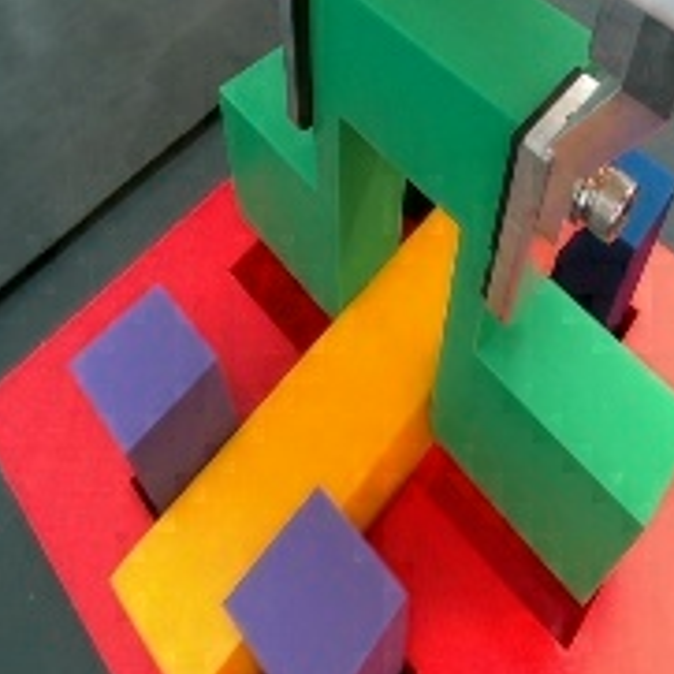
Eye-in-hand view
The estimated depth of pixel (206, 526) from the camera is 170 mm.
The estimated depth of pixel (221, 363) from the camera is 227 mm.
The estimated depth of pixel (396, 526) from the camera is 195 mm.
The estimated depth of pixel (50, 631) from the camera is 244 mm.
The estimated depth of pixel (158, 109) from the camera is 350 mm.
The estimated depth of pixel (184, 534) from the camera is 170 mm.
